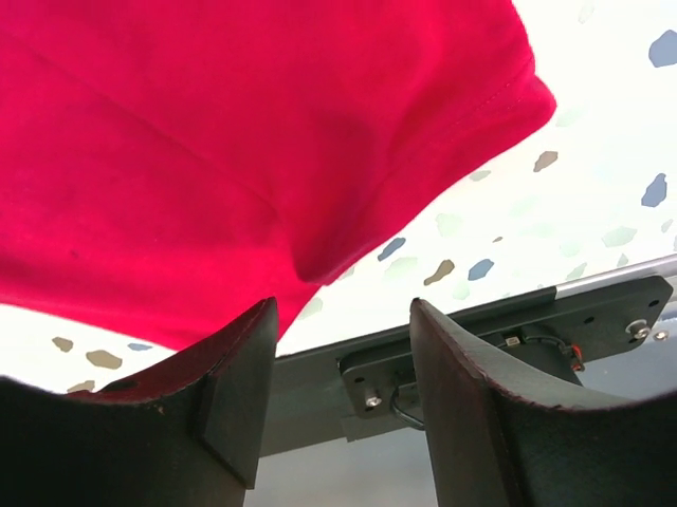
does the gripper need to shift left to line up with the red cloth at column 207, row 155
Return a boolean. True
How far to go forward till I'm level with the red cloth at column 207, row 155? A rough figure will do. 4 cm or so.
